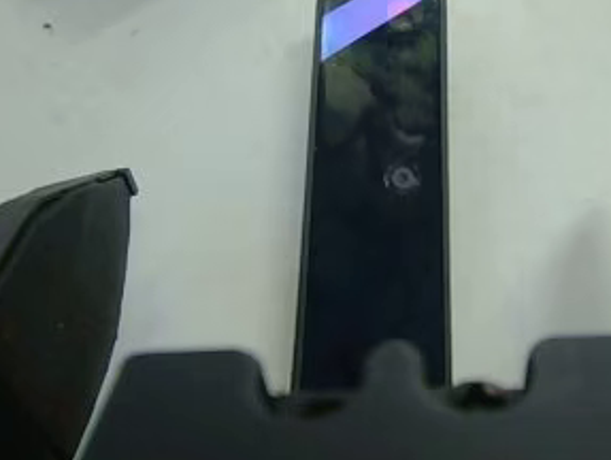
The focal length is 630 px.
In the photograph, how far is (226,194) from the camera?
0.447 feet

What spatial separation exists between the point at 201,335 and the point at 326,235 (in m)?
0.032

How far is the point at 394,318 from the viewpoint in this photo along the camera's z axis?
0.366ft

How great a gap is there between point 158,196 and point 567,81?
0.304 ft

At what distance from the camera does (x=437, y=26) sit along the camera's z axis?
0.418ft

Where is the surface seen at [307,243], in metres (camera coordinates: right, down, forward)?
(0.001, 0.003, 0.118)

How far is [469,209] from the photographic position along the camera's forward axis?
0.419 ft

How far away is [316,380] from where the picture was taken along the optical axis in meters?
0.111

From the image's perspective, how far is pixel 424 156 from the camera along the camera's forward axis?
0.392ft

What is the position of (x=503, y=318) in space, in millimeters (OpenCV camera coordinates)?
(39, 17, 120)

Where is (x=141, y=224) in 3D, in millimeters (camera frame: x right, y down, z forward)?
(-33, -1, 136)

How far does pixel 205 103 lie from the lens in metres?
0.143

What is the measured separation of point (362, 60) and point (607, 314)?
71 millimetres

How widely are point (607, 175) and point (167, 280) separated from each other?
94 millimetres

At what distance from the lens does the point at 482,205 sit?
128 millimetres

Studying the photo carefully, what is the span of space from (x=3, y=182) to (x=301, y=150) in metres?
0.062

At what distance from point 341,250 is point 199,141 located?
0.044 metres

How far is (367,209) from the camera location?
0.118 m
